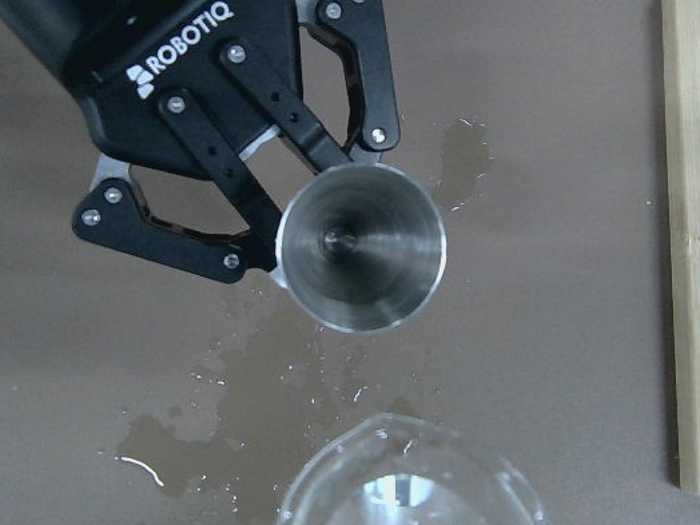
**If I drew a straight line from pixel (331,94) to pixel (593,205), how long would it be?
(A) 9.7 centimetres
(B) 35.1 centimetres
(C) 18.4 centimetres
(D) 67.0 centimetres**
C

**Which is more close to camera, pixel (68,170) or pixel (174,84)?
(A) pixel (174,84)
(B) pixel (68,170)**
A

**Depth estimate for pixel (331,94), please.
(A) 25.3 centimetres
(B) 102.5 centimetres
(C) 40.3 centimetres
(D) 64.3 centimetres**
C

